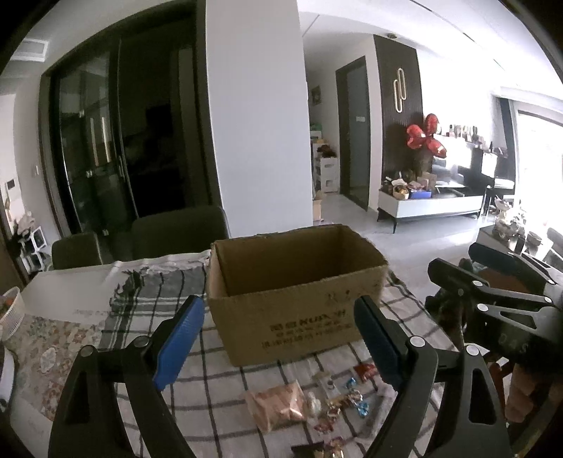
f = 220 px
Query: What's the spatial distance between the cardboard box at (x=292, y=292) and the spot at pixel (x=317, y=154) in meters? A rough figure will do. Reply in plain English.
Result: The direct distance between the cardboard box at (x=292, y=292) and the spot at pixel (x=317, y=154) works out to 3.6 m.
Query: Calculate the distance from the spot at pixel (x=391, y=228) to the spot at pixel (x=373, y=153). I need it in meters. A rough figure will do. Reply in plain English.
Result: The segment joining the spot at pixel (x=391, y=228) and the spot at pixel (x=373, y=153) has a length of 0.9 m.
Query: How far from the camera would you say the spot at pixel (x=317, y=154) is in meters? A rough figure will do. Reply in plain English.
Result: The z-distance from the camera to the spot at pixel (x=317, y=154) is 3.5 m.
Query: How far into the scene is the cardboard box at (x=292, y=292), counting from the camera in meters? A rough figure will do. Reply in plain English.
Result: The z-distance from the camera to the cardboard box at (x=292, y=292) is 0.2 m.
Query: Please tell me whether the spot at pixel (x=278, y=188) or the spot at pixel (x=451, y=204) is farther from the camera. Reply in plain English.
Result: Of the spot at pixel (x=278, y=188) and the spot at pixel (x=451, y=204), the one farther from the camera is the spot at pixel (x=451, y=204).
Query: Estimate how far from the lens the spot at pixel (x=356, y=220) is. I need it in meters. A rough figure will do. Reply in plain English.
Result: From the viewpoint of this photo, the spot at pixel (x=356, y=220) is 2.5 m away.
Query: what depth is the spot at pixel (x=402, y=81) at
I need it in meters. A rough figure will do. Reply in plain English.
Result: From where the picture was taken, the spot at pixel (x=402, y=81) is about 1.6 m away.
